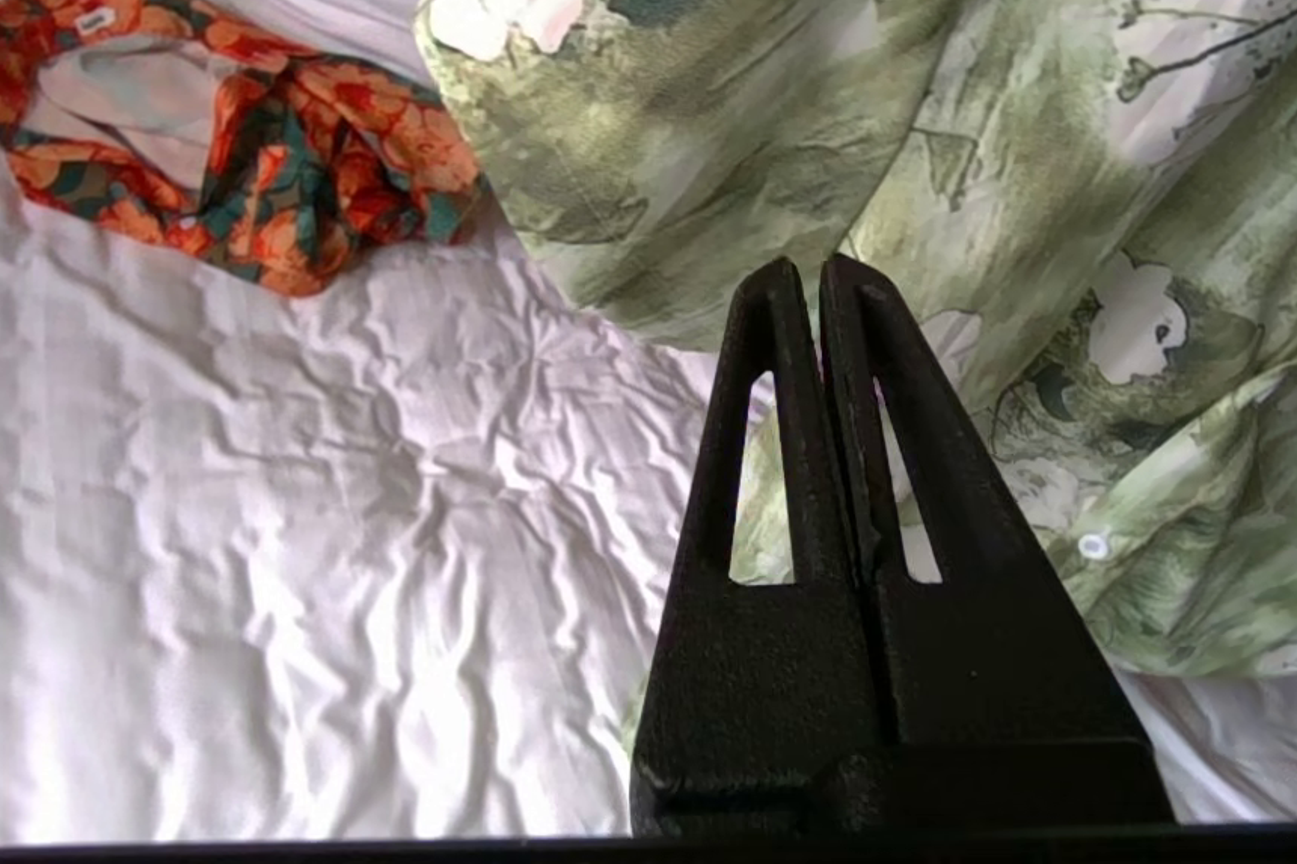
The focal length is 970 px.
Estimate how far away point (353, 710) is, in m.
0.60
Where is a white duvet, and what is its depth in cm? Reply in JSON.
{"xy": [217, 545], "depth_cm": 64.7}
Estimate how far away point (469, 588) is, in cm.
67.0
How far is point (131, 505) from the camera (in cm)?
65.1
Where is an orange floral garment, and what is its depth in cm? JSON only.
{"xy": [338, 175], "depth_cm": 80.5}
